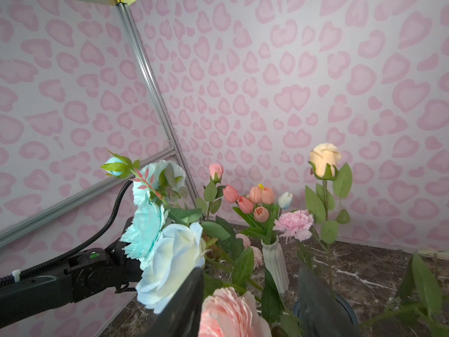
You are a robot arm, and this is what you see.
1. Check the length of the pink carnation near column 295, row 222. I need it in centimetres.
6.3 cm
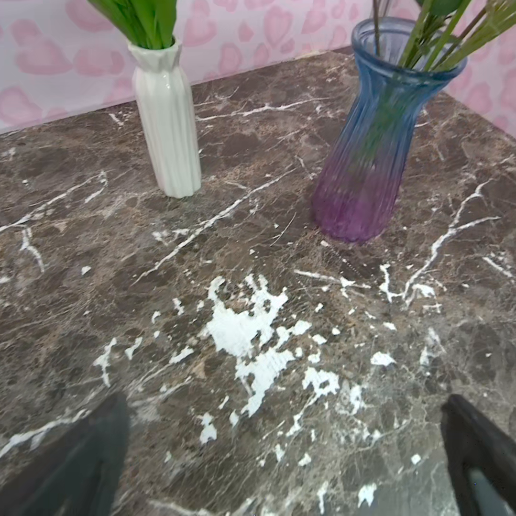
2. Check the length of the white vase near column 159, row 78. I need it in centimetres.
17.5 cm
